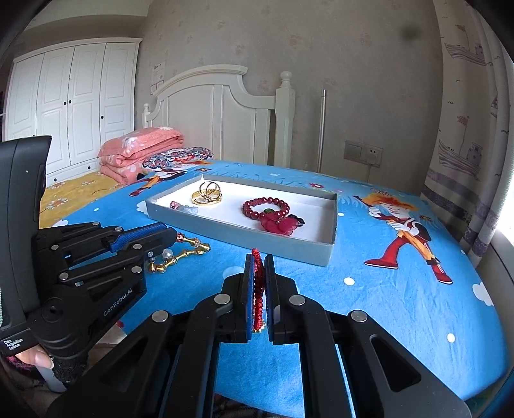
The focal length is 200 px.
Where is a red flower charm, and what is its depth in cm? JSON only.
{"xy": [275, 224], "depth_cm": 25.9}
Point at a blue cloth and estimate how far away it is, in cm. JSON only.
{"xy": [254, 382], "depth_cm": 10.1}
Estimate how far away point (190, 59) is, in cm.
109.9
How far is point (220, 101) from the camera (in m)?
1.024
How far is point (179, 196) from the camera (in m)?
0.366
